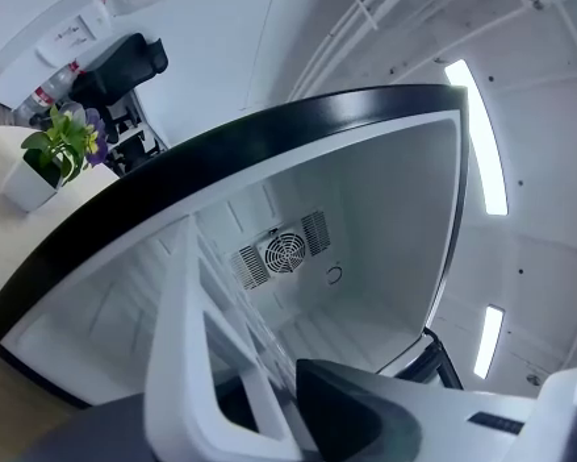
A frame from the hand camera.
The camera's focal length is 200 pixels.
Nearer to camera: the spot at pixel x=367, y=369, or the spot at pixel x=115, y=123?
the spot at pixel x=367, y=369

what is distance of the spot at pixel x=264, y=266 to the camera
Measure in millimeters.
about 360 millimetres

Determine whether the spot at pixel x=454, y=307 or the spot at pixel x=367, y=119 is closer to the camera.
the spot at pixel x=367, y=119

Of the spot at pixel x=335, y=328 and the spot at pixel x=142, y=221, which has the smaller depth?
the spot at pixel x=142, y=221

